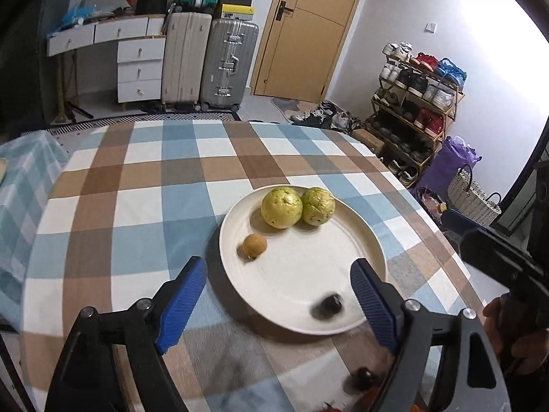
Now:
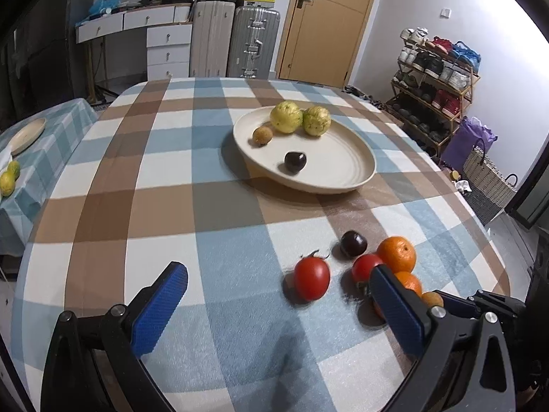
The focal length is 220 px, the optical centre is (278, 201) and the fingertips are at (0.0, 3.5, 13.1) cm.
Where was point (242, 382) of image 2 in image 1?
out of view
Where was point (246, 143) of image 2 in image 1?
[236, 254]
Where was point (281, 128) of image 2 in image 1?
[276, 225]
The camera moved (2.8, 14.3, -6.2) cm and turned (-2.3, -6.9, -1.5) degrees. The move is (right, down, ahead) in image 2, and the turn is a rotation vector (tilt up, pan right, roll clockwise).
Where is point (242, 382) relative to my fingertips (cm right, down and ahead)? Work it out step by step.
Same point in image 1: out of view, so can't triangulate
Depth ≈ 12.3 cm
Right of the camera ≈ -2.7 cm
Down from the camera ≈ 13.8 cm
From the fingertips = (right, down, depth) - fingertips = (-2.7, 13.8, 12.3) - (0.0, 3.5, 13.1) = (-2.7, 10.3, -0.8) cm
Would closing now pinch that exact spot? no
